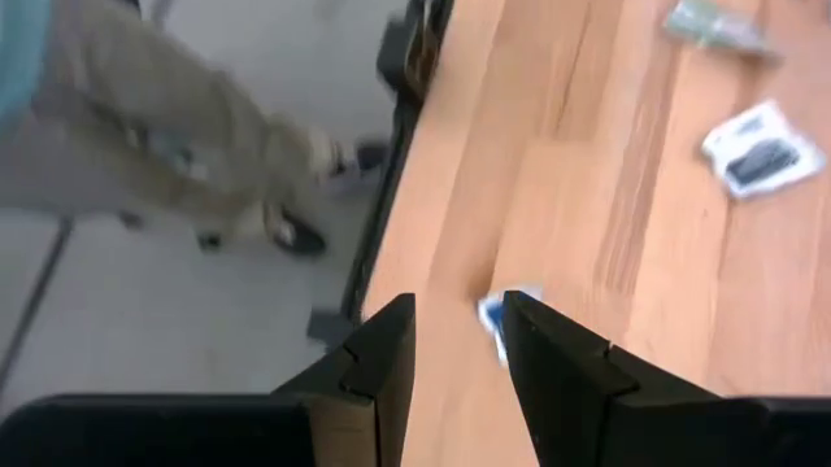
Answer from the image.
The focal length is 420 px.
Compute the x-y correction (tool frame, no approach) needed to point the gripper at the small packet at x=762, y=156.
right 210 mm, up 10 mm

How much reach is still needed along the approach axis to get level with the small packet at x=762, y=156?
171 mm

